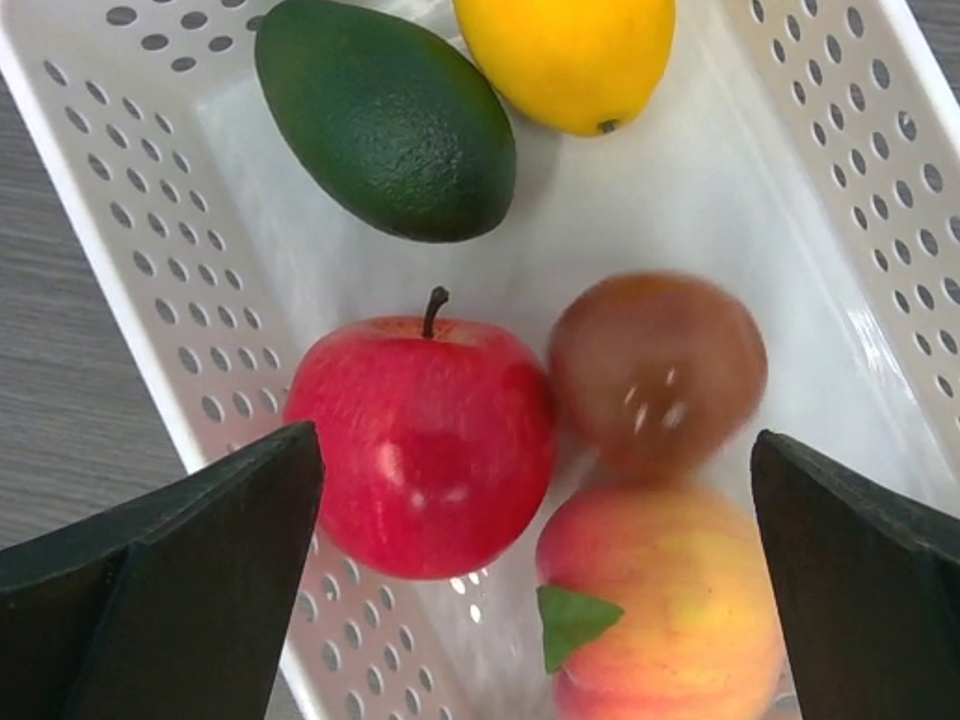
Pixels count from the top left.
Suppose a caption reads 'the brown fruit at (659, 361) appears on the right side of the red apple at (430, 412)'. Is the caption in error? no
Suppose the picture is drawn on a screen starting at its bottom row. Which shows up first, the red apple or the green fruit at (382, 110)? the red apple
Rotate the picture so its right edge becomes the top. Is the red apple now below or above the brown fruit at (659, 361)? below
